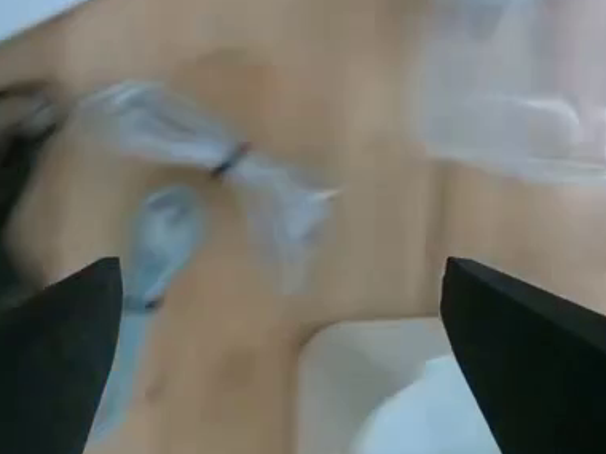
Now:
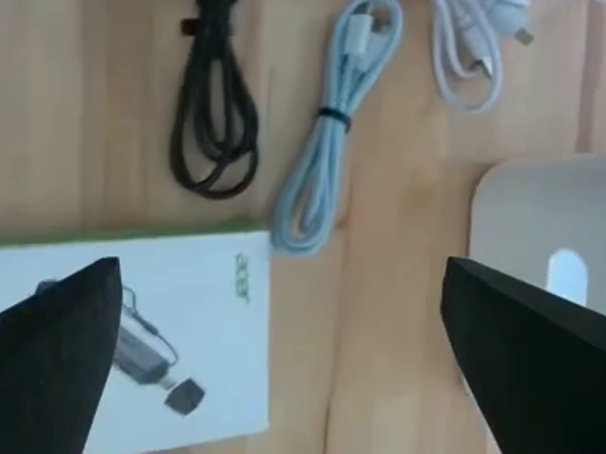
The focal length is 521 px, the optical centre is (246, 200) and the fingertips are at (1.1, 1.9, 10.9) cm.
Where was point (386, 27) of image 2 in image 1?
[185, 217]
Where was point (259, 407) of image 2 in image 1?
out of view
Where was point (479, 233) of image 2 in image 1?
[307, 390]
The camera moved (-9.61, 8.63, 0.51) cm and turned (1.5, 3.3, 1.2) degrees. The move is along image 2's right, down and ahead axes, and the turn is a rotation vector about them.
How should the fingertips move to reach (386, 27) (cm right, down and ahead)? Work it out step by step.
Same point in image 1: (185, 217)
Lens distortion: small
Corrected for the turn = (185, 217) rotated by (-1.5, -3.3, -1.2) degrees = (155, 232)
Shift in x = 155 - 386 = -231 px
Pixels from centre = 155 - 246 = -91 px
Depth = (focal length * move right - pixels from centre * move ahead) / shift = (521 * (-9.61) - (-91) * 0.51) / (-231) = (-5006.81 - (-46.41)) / (-231) = -4960.4 / (-231) = 21.5 cm
Right of the camera = (x - centre x) * depth / focal length = (386 - 246) * 21.5 / 521 = 5.8 cm
Down from the camera = (y - centre y) * depth / focal length = (27 - 200) * 21.5 / 521 = -7.1 cm
From the fingertips = (right, down, depth) - fingertips = (5.8, -7.1, 21.5) - (1.1, 1.9, 10.9) = (4.7, -9.0, 10.6) cm
If I closed now, would that point be between the fingertips? no
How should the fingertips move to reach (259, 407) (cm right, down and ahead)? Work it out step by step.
Same point in image 1: out of view, so can't triangulate
Depth: about 21.1 cm
Right of the camera = (x - centre x) * depth / focal length = (259 - 246) * 21.1 / 521 = 0.5 cm
Down from the camera = (y - centre y) * depth / focal length = (407 - 200) * 21.1 / 521 = 8.4 cm
From the fingertips = (right, down, depth) - fingertips = (0.5, 8.4, 21.1) - (1.1, 1.9, 10.9) = (-0.6, 6.5, 10.2) cm
If I closed now, would that point be between the fingertips? no
